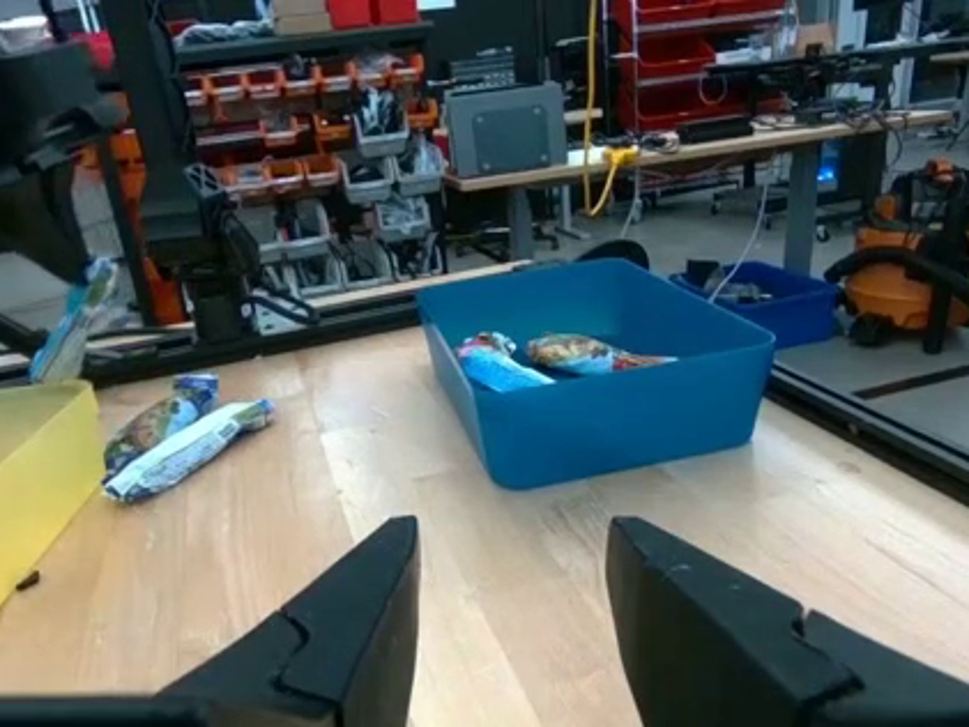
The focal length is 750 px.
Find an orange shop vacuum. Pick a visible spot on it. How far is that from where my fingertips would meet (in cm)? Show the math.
Where the fingertips would meet: at (513, 545), depth ~ 10.9 cm
Orange shop vacuum: at (917, 272), depth ~ 234.6 cm
Forward = object depth - fingertip depth = 234.6 - 10.9 = 223.7 cm
Right of the fingertips ~ 149.3 cm
Down from the fingertips ~ -47.5 cm
Total distance = sqrt(forward**2 + right**2 + down**2) = sqrt(223.7**2 + 149.3**2 + (-47.5)**2) = 273.1 cm
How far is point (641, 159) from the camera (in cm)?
228.4
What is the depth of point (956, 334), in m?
2.524
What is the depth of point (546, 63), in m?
3.448
